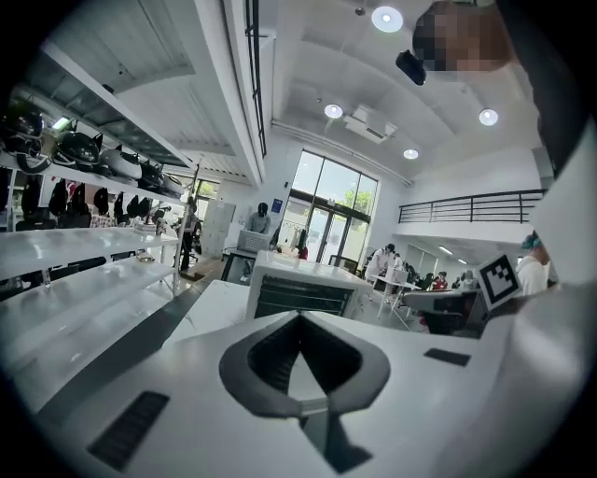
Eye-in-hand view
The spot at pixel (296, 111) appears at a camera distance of 14.8 ft.
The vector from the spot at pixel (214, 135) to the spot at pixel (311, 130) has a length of 12.9 ft.
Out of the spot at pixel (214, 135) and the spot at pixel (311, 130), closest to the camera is the spot at pixel (214, 135).
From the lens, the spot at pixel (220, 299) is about 2.0 ft away.
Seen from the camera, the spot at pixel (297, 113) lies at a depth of 15.0 ft.
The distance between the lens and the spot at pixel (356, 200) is 18.9 ft.
